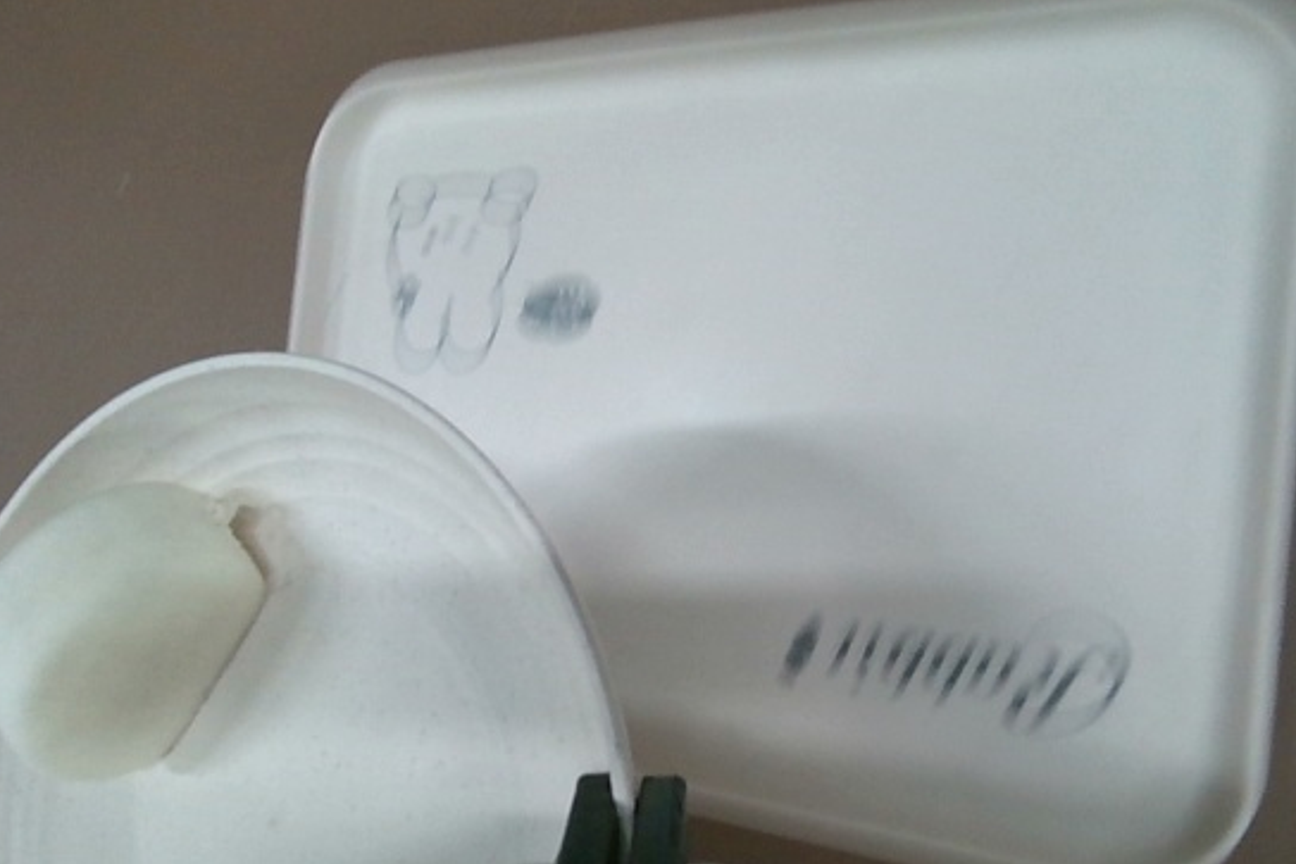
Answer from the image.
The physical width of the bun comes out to 4.7 cm.
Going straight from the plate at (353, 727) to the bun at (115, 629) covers 5.1 cm.
